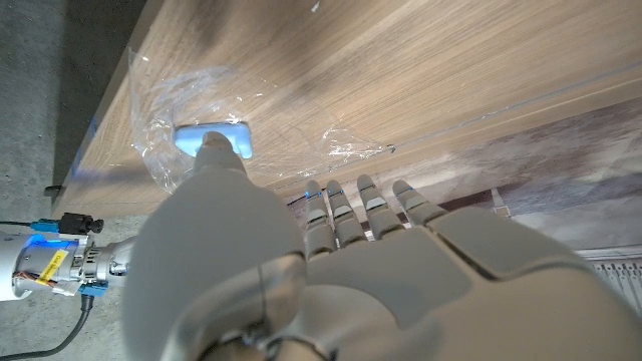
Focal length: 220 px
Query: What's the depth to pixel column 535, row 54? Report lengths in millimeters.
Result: 241 millimeters
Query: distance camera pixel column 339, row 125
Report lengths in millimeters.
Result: 333 millimeters
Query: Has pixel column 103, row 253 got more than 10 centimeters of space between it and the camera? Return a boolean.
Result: true
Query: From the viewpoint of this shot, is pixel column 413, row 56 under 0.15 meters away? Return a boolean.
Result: false
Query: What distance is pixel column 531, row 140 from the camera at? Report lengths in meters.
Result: 0.556 meters
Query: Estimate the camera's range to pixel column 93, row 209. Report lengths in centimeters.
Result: 56.9 centimeters
